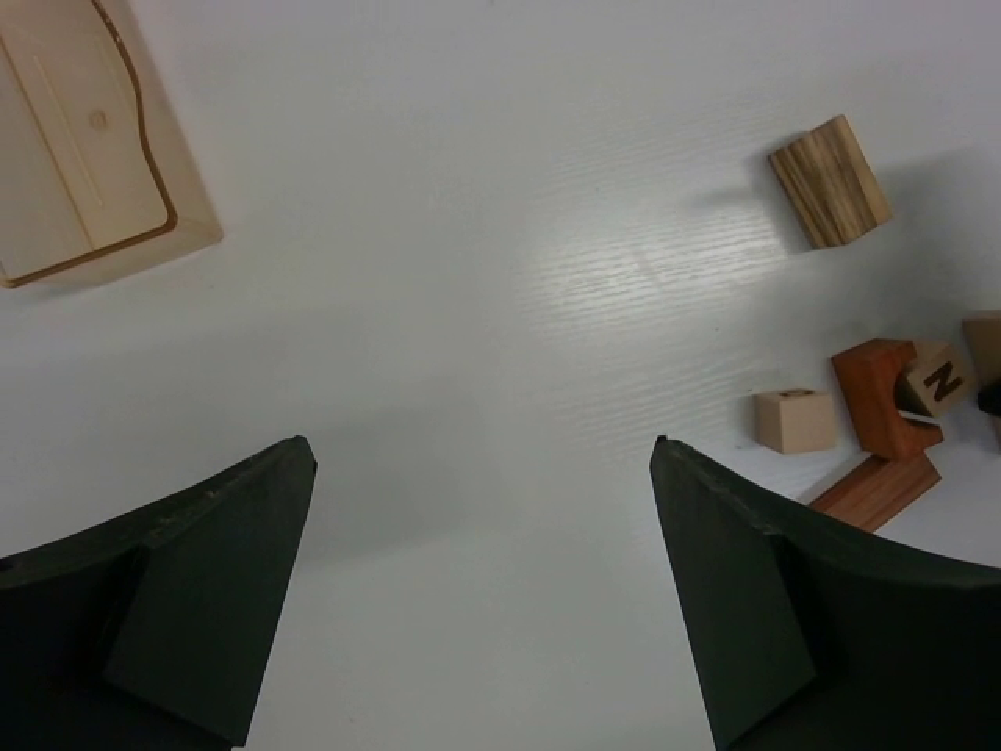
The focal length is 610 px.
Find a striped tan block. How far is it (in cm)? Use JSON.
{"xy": [829, 180], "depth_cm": 30.9}
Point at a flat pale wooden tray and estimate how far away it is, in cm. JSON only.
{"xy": [78, 141], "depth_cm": 30.8}
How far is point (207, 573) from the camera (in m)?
0.098
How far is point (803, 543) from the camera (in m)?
0.080
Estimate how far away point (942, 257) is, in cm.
34.7
